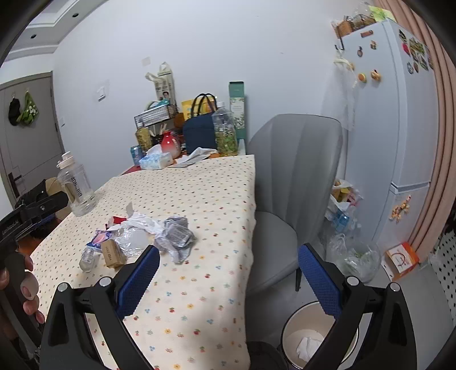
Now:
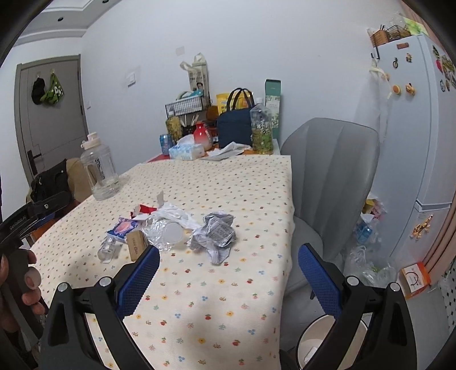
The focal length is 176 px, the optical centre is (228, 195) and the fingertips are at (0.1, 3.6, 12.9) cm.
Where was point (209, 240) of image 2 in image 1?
[167, 241]
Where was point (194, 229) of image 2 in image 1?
[157, 233]
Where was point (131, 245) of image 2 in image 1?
[105, 253]
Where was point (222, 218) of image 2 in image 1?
[177, 221]
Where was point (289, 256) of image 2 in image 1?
[248, 251]
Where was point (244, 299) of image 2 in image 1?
[202, 292]
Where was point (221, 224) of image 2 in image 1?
[177, 227]
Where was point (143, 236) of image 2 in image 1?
[115, 244]
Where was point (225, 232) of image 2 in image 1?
[181, 233]
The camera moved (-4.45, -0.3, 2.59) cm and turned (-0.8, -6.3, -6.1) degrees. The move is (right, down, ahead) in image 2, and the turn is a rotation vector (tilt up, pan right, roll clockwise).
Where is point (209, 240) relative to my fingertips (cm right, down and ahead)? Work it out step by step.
In image 1: (167, 241)
Lens distortion: too large to triangulate
Estimated depth ≈ 23.7 cm
Right of the camera = (x − centre x) × depth / focal length = (209 − 228) × 23.7 / 176 = -2.6 cm
Down from the camera = (y − centre y) × depth / focal length = (240 − 195) × 23.7 / 176 = 6.1 cm
From the fingertips = (right, down, depth) − fingertips = (-2.6, 6.1, 23.7) − (0.1, 3.6, 12.9) = (-2.7, 2.5, 10.8) cm
Between the fingers? no
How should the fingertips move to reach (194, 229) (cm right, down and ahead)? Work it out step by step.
In image 1: (157, 233)
Lens distortion: too large to triangulate
Estimated depth ≈ 29.6 cm
Right of the camera ≈ -5.8 cm
Down from the camera ≈ 5.9 cm
From the fingertips = (right, down, depth) − fingertips = (-5.8, 5.9, 29.6) − (0.1, 3.6, 12.9) = (-5.9, 2.3, 16.7) cm
Between the fingers? no
